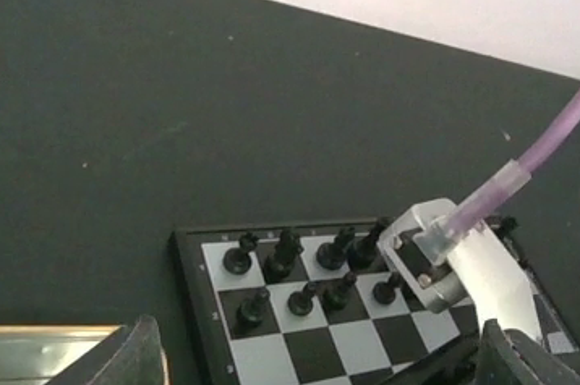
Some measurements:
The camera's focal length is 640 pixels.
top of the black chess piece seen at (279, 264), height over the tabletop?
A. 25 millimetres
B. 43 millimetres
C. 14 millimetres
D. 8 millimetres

B

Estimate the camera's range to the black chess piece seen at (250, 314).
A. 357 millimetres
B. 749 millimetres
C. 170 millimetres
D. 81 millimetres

A

